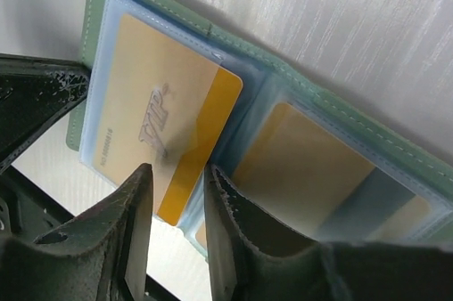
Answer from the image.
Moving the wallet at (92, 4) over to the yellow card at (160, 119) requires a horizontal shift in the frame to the right.
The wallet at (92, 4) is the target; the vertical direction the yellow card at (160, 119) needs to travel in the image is up.
